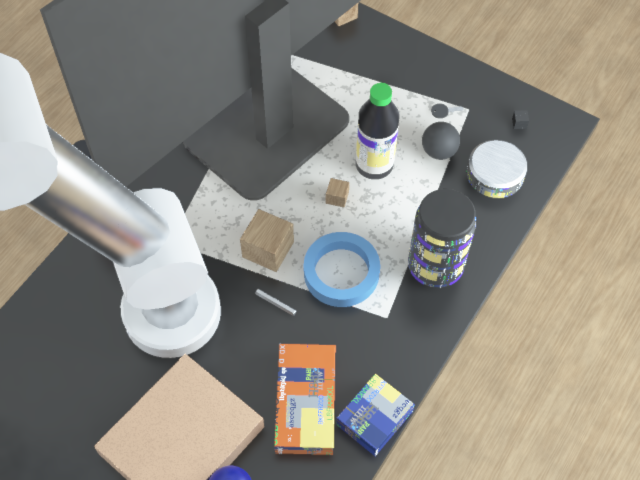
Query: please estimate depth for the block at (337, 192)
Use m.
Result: 1.4
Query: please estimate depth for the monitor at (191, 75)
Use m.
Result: 1.3
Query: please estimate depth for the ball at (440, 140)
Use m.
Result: 1.4
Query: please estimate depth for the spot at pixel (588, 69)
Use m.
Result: 2.6
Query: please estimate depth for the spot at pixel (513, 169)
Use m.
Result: 1.4
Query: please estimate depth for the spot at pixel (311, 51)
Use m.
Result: 1.6
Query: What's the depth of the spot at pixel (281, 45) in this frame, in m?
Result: 1.3
